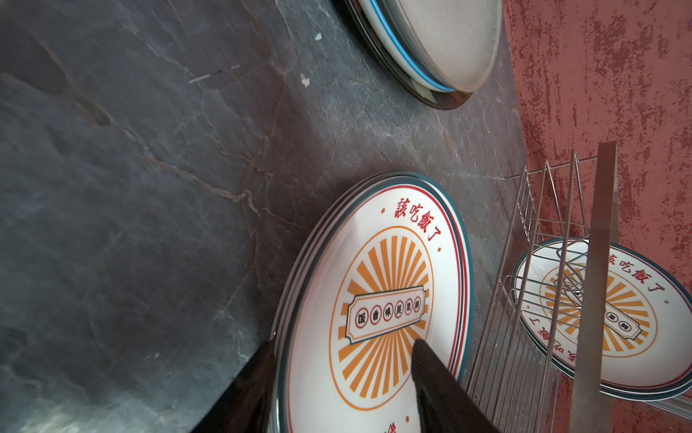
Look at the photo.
- Calculate the tool-frame translation, excluding approach, that aligns the gripper with the dish rack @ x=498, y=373. Reply in plain English.
- Correction is 24 centimetres to the right and 28 centimetres down.
- Which direction, left or right, aligns the end effector with the plate @ x=378, y=281? Reply in plain English.
- Confirmed: right.
- Let me know the depth of the dish rack. Reply in plain English.
- I'd estimate 37 centimetres.
- How far does the TCP still need to travel forward to reach the level of the plate @ x=378, y=281? Reply in plain English.
- 6 centimetres from the fingertips.
